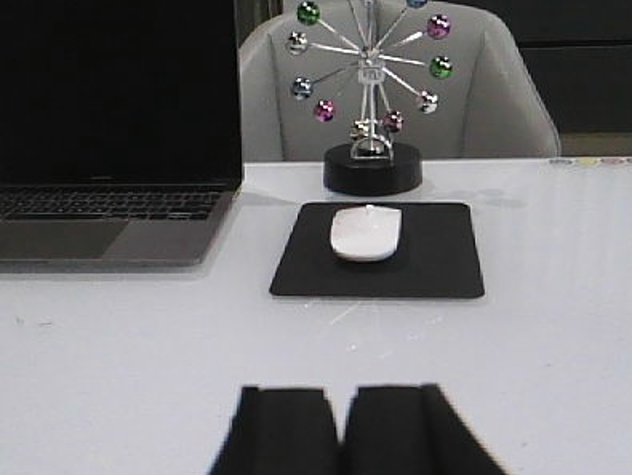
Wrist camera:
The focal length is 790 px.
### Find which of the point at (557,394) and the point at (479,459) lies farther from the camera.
The point at (557,394)

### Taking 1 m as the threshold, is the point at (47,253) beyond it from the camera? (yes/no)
No

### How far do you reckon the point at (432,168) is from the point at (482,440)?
0.49 m

